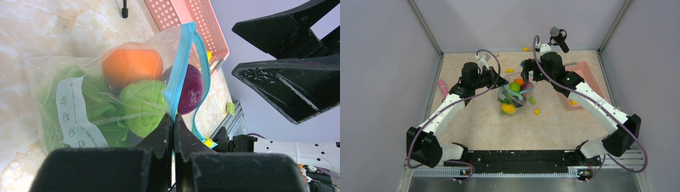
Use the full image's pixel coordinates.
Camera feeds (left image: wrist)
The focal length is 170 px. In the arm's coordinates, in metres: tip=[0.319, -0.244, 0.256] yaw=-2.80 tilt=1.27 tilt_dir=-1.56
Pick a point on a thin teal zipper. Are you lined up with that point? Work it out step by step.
Thin teal zipper: pixel (180, 68)
Going straight down, the gripper lands at: (78, 130)
Error right in the picture ≈ -0.010 m, ignoring height (the point only appears right of the landing spot because of the viewpoint)
Error up in the picture ≈ 0.038 m
Picture right, in the arm's axes = (cos(yaw), sin(yaw)) = (cos(-2.80), sin(-2.80)) = (-0.942, -0.335)
Picture up, in the arm's axes = (-sin(yaw), cos(yaw)) = (0.335, -0.942)
Move = error right × picture right + error up × picture up = -0.010 × (-0.942, -0.335) + 0.038 × (0.335, -0.942) = (0.022, -0.032) m
Target = tip + move = (0.319, -0.244) + (0.022, -0.032) = (0.341, -0.276) m
Length of the move = √(0.022² + (-0.032)²) = 0.039 m
Lined up (within 0.02 m)? 0.039 ≥ 0.02, so no
